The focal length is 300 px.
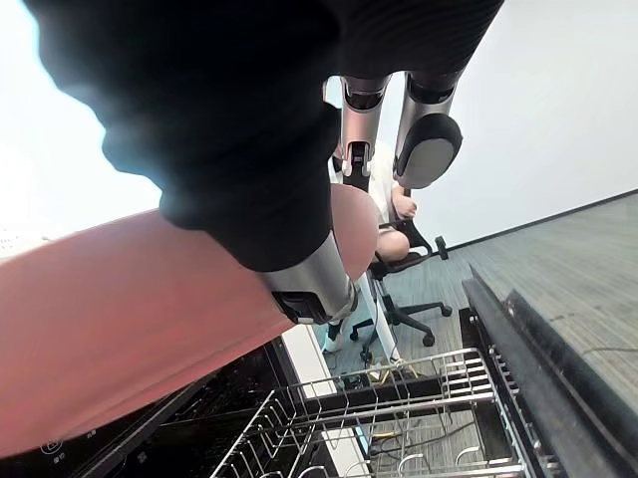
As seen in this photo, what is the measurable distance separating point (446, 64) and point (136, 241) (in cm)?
9.5

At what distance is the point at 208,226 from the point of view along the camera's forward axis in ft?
0.20

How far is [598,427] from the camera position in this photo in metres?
0.17

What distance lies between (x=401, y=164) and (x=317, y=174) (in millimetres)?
86

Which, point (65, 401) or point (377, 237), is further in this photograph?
point (377, 237)

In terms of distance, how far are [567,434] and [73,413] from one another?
9.84 inches

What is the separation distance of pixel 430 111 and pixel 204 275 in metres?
0.10

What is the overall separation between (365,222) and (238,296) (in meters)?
0.06

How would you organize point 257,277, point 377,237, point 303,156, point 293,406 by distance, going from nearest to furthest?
point 303,156 < point 257,277 < point 377,237 < point 293,406

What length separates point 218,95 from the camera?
43 mm

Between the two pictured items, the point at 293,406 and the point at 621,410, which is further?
the point at 293,406

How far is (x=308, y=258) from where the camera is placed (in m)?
0.08

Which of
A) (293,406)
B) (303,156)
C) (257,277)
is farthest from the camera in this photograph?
(293,406)

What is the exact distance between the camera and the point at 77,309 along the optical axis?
0.275 feet

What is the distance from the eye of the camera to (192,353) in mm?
100

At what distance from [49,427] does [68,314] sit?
0.127 ft

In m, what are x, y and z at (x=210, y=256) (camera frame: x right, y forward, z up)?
(-0.030, 0.089, -0.001)

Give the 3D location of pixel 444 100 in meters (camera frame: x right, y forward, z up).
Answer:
(0.050, 0.113, 0.057)

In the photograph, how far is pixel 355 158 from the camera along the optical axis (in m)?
0.17

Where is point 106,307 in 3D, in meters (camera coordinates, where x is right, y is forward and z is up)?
(-0.058, 0.086, -0.016)

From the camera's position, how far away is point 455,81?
0.330 ft

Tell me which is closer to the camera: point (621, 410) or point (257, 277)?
point (257, 277)

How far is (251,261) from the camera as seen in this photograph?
75 millimetres
